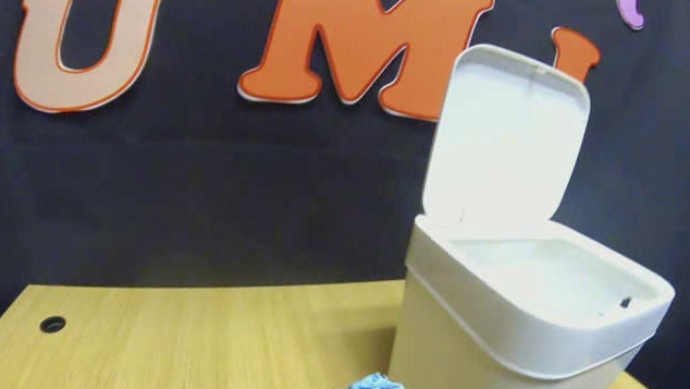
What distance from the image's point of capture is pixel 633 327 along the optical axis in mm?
176

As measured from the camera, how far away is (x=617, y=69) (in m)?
0.555

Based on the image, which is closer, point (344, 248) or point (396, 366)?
point (396, 366)

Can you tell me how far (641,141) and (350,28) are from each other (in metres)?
0.714

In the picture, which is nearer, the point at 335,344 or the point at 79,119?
the point at 79,119

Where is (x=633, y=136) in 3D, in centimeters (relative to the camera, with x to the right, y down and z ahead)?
(67.5, -19.4, 61.0)

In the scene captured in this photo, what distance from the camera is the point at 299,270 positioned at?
2.083ft

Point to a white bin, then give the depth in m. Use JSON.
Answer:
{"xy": [525, 338], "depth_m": 0.167}

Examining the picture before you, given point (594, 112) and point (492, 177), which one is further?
point (594, 112)

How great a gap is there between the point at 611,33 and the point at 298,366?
0.966 meters

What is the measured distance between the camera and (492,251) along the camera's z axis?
340mm

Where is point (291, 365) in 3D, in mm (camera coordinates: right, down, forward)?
(-86, 291, 465)

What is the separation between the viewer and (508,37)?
50.8 centimetres

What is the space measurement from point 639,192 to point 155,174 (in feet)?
3.203

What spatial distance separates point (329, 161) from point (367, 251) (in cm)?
21.7

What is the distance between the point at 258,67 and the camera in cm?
45.9

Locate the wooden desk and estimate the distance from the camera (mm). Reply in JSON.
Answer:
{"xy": [144, 381], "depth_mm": 372}

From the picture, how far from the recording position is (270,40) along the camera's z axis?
0.445 meters

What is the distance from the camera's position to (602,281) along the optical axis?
0.936 feet
